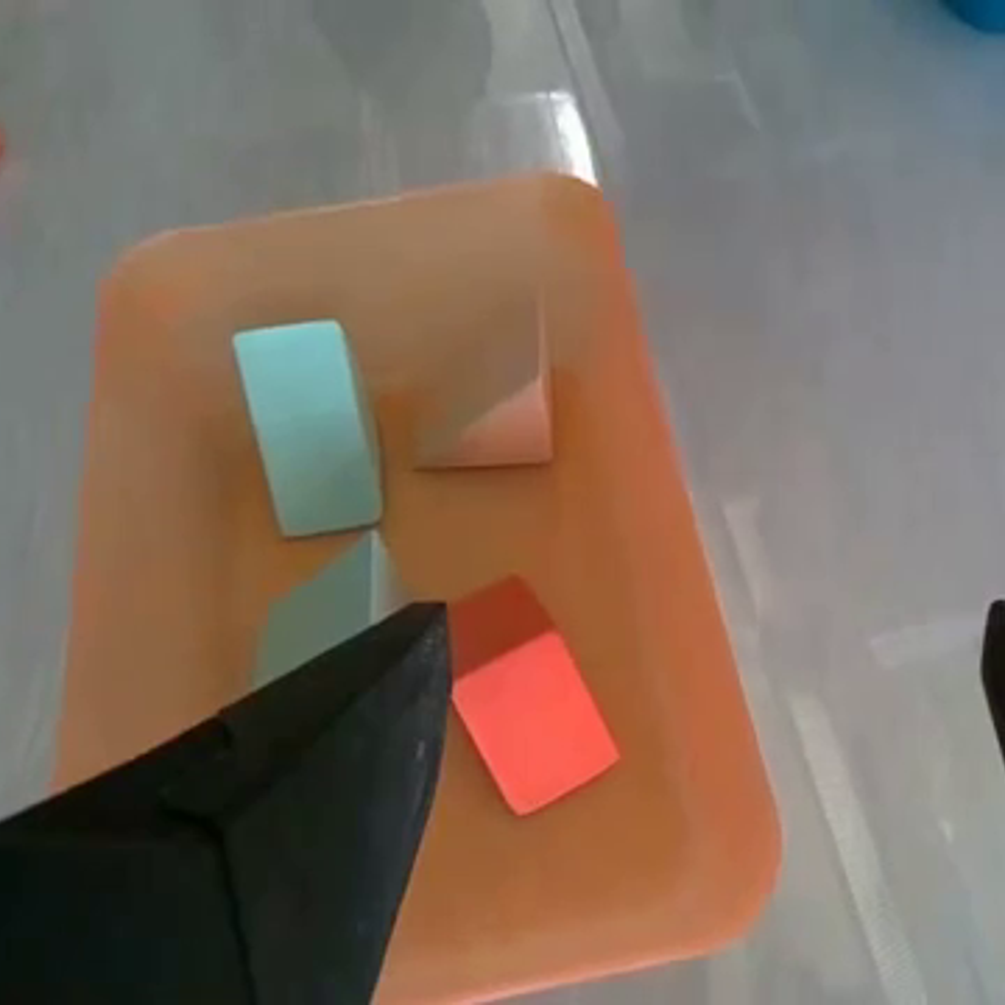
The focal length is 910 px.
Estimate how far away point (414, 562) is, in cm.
25.4
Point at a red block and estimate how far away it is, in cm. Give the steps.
Location: (534, 716)
Edge pixels: (468, 598), (570, 790)
Size in the image = √((570 - 468)² + (790 - 598)²) = 217 px
True size ≈ 5.6 cm
Distance = focal length · true size / size in the image = 910 · 5.6 / 217 = 23.5 cm
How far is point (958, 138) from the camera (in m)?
0.335
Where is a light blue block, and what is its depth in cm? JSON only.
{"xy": [305, 420], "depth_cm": 24.6}
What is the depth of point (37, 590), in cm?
25.3
